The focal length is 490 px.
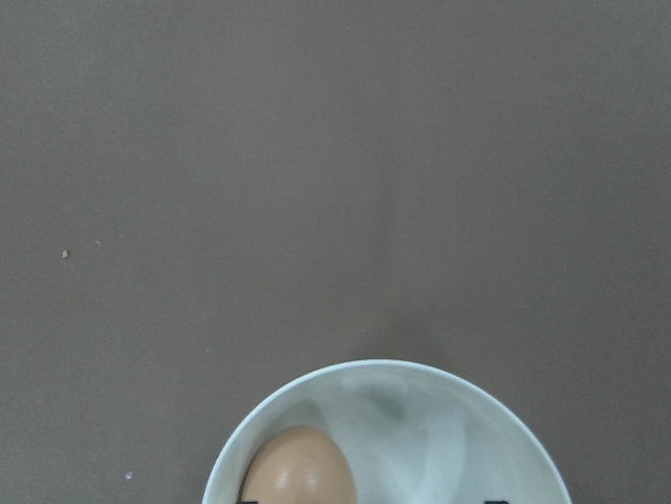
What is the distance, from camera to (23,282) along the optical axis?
0.740 feet

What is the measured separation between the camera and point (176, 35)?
0.739 ft

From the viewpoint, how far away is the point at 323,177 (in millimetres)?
214

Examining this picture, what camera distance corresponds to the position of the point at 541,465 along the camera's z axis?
0.158m

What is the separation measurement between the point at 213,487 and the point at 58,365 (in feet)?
0.351

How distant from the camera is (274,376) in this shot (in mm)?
211

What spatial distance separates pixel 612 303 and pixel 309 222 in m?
0.130

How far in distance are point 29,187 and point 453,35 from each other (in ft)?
0.675

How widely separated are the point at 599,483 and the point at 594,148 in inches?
5.38

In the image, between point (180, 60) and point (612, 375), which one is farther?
point (180, 60)

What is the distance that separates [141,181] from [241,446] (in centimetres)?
12.7

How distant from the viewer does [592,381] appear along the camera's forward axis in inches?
7.80

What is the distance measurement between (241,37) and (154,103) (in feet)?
0.164

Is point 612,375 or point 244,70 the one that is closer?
point 612,375

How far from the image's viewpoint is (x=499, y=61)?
0.688 feet

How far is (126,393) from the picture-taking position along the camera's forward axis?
8.57 inches

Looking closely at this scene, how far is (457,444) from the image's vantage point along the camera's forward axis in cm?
19.5

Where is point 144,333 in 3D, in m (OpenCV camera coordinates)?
(-0.086, 0.035, 0.218)

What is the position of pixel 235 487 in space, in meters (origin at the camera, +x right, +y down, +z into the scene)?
(-0.037, 0.085, 0.178)

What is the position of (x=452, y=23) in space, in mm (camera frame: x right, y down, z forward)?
(51, -101, 213)
